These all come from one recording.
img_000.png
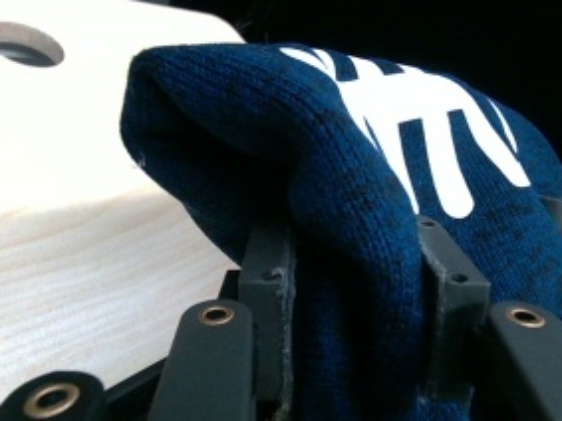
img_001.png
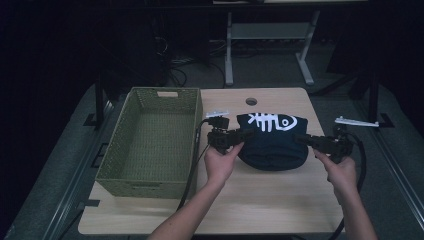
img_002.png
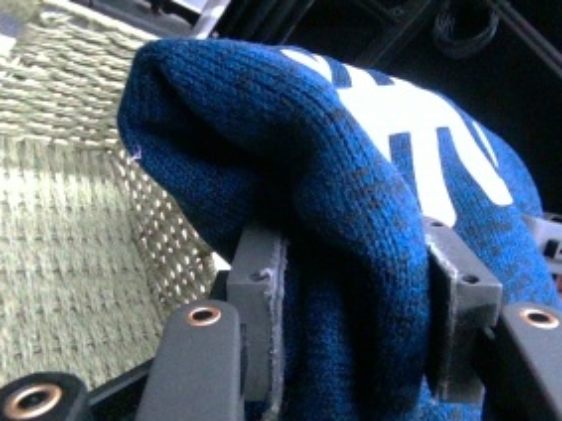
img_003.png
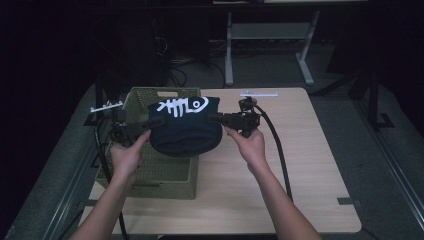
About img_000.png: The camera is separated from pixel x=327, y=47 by 143 centimetres.
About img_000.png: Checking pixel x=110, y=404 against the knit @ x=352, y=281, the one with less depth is pixel x=110, y=404.
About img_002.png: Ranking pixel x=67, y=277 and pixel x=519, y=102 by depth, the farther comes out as pixel x=519, y=102.
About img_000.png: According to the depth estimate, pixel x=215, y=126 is 9 centimetres from the camera.
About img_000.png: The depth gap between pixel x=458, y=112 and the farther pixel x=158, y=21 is 28 centimetres.
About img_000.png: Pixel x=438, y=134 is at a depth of 15 centimetres.
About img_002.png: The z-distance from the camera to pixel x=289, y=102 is 8 centimetres.
